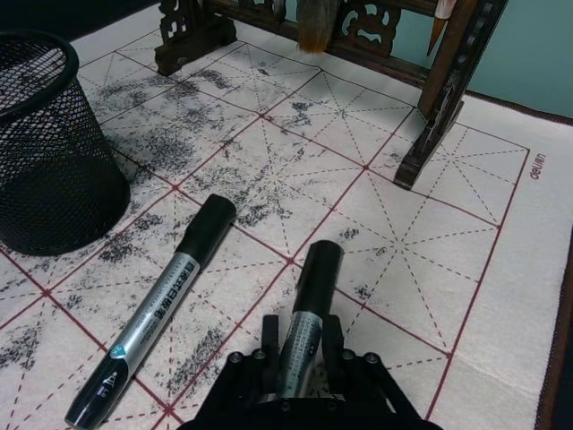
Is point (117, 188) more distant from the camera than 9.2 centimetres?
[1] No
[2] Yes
2
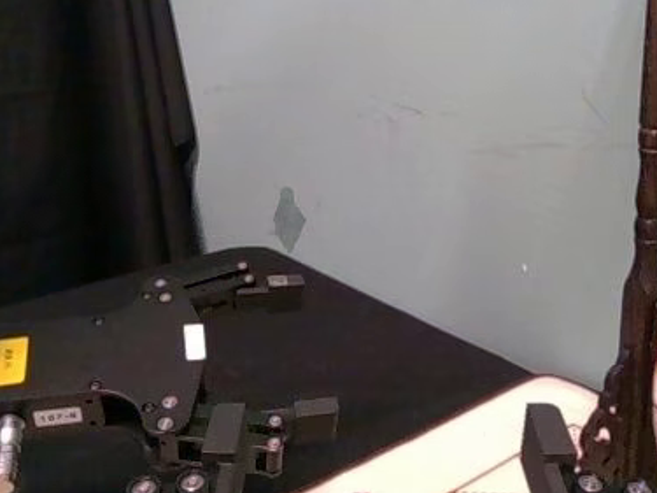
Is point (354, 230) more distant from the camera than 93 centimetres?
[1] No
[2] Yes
1
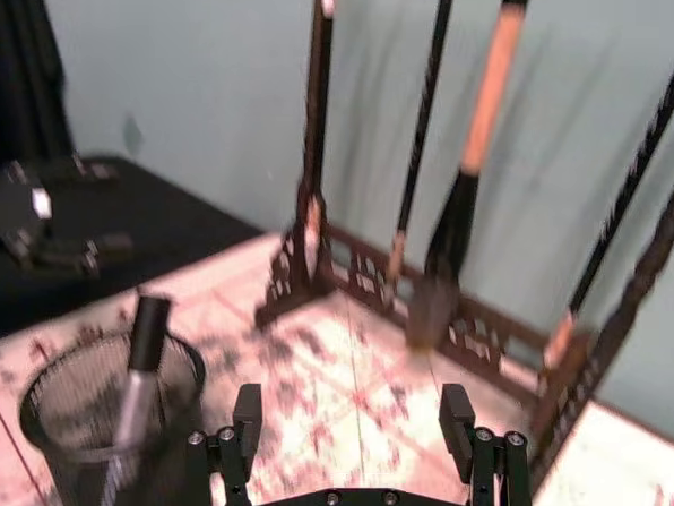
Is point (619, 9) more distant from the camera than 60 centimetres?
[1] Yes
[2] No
2
